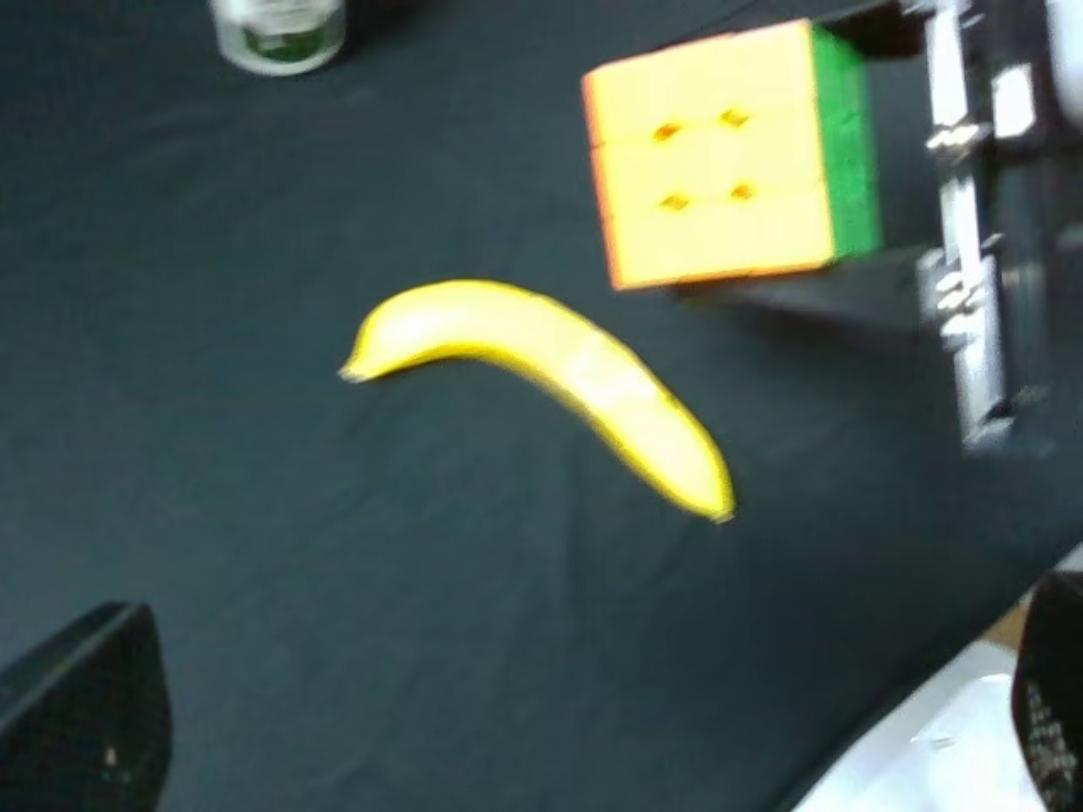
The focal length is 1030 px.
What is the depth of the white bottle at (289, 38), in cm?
49.5
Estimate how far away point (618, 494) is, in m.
0.50
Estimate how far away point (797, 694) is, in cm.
49.3
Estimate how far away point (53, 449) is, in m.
0.45
